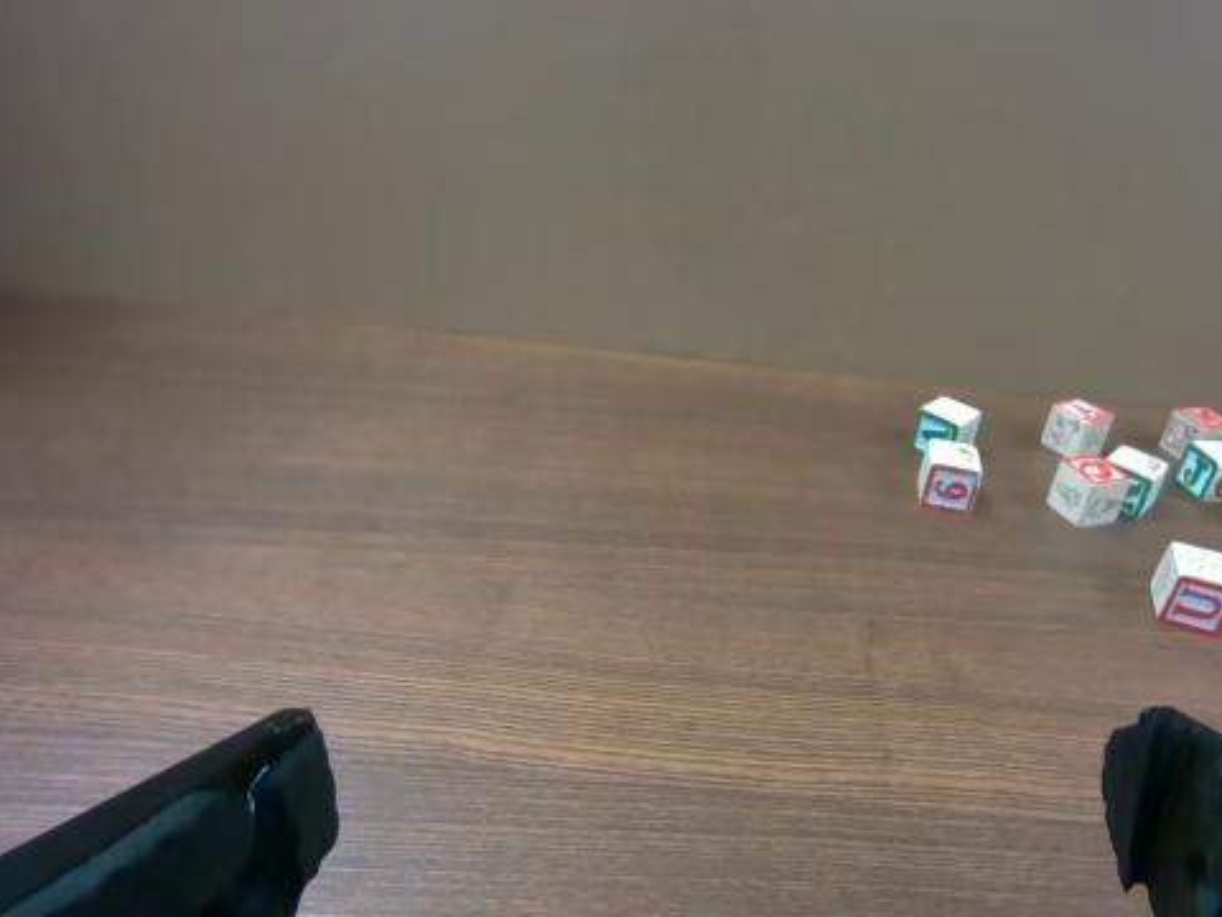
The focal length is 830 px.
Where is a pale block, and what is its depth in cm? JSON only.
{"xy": [1197, 589], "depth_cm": 39.8}
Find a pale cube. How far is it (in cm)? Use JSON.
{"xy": [1090, 482], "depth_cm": 46.9}
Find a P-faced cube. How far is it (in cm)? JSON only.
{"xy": [1078, 421], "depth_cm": 54.3}
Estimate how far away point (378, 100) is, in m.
0.540
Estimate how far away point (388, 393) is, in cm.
53.0
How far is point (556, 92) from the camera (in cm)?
53.8
